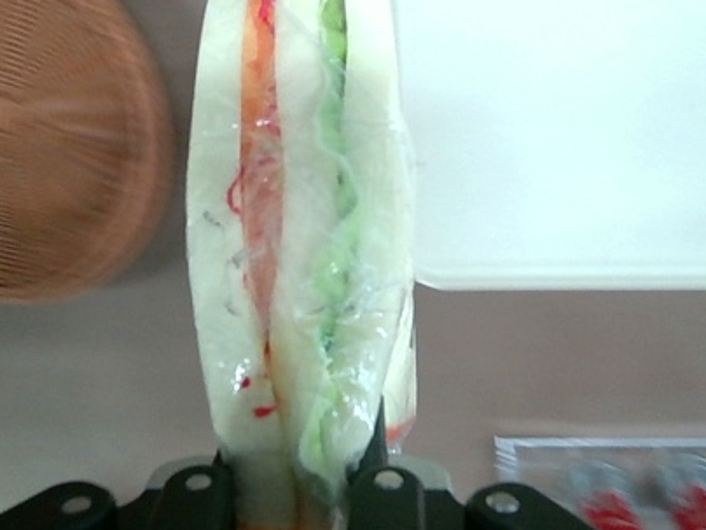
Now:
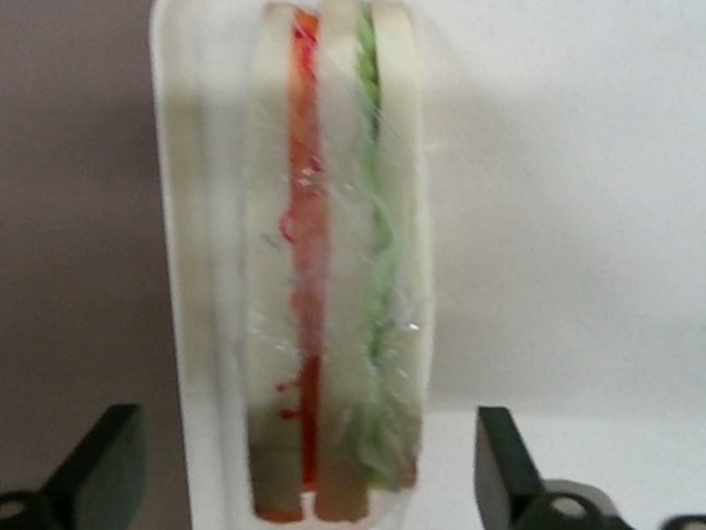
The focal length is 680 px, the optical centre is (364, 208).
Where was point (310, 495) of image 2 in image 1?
moved
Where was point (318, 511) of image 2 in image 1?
moved
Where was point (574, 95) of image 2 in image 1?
[594, 2]
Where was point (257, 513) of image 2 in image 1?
moved
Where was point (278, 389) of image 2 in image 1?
moved
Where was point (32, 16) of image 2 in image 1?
out of view
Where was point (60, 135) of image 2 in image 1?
hidden
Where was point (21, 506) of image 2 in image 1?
on the gripper
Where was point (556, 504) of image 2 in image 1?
on the gripper
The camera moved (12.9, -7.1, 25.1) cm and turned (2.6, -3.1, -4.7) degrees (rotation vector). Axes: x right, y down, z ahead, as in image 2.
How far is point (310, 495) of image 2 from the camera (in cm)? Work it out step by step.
In image 1: it moved, so can't triangulate
Depth by eye ≈ 18.7 cm
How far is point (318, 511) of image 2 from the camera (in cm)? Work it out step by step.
In image 1: it moved, so can't triangulate
Depth by eye ≈ 18.2 cm
